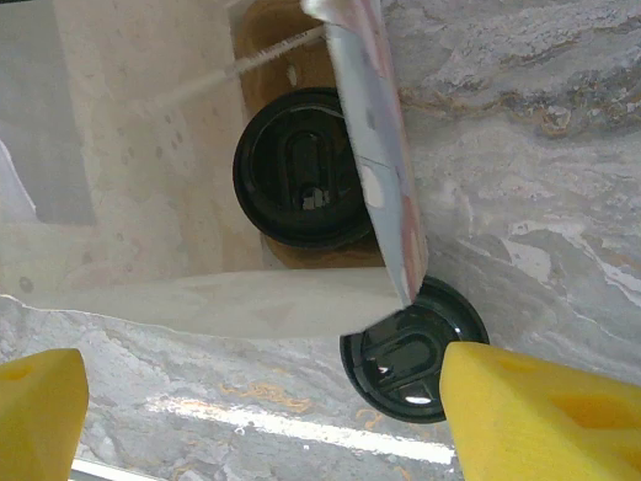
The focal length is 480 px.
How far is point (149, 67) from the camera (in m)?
0.243
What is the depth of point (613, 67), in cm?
32.5
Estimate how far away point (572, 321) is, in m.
0.315
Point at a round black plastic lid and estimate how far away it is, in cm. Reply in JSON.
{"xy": [393, 361], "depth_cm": 28.6}
